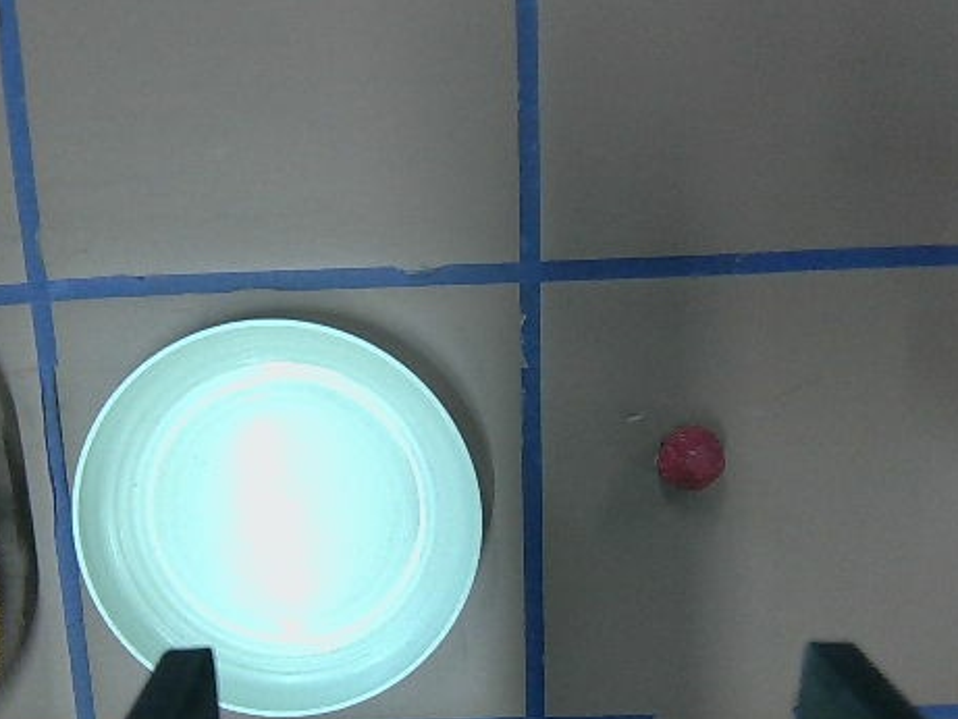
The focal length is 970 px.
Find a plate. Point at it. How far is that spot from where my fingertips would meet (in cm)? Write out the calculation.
Where the fingertips would meet: at (506, 674), depth ~ 15.9 cm
Plate: at (279, 514), depth ~ 48.4 cm
Forward = object depth - fingertip depth = 48.4 - 15.9 = 32.5 cm
Right of the fingertips ~ -9.0 cm
Down from the fingertips ~ -0.1 cm
Total distance = sqrt(forward**2 + right**2 + down**2) = sqrt(32.5**2 + (-9.0)**2 + (-0.1)**2) = 33.7 cm
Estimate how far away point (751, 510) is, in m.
0.488
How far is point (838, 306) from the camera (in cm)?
46.7
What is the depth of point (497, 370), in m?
0.475
